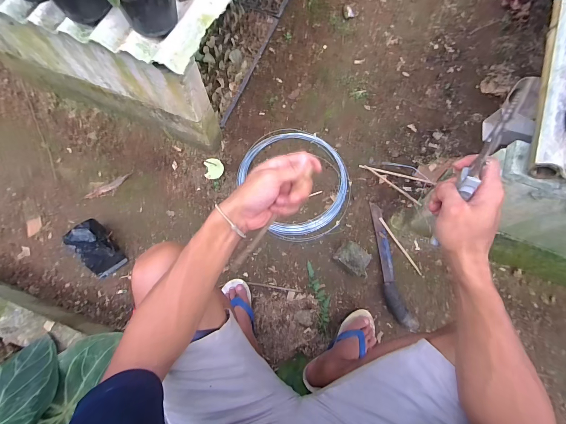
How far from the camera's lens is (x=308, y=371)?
74.1 centimetres

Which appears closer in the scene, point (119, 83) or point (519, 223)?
point (519, 223)

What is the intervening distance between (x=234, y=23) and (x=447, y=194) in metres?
1.08

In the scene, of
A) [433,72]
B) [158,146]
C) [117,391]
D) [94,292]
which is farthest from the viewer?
[433,72]

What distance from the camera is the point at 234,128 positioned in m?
0.99

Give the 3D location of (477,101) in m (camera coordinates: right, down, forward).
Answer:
(0.717, -0.409, 1.024)

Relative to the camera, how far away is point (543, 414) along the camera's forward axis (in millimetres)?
323

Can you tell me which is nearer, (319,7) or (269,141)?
(269,141)

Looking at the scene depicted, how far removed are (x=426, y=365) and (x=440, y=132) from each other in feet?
2.78

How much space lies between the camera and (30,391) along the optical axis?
0.58m

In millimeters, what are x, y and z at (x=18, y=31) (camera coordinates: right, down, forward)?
(-676, -461, 711)

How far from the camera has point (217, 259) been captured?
373 millimetres

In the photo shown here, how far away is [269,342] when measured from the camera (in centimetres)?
79.5

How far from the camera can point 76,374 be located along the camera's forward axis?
2.082 feet

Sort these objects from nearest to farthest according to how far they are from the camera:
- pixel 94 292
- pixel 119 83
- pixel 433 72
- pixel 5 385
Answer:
pixel 5 385 < pixel 119 83 < pixel 94 292 < pixel 433 72

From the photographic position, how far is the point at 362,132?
3.257ft

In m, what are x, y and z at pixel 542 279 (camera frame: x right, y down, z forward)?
(0.784, 0.203, 0.840)

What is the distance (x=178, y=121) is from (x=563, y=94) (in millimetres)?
885

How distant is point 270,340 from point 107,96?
877 millimetres

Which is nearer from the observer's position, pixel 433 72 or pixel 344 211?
pixel 344 211

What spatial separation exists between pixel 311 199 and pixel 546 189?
57.4cm

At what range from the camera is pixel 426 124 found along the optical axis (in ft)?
3.33

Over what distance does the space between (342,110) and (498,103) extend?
558 mm
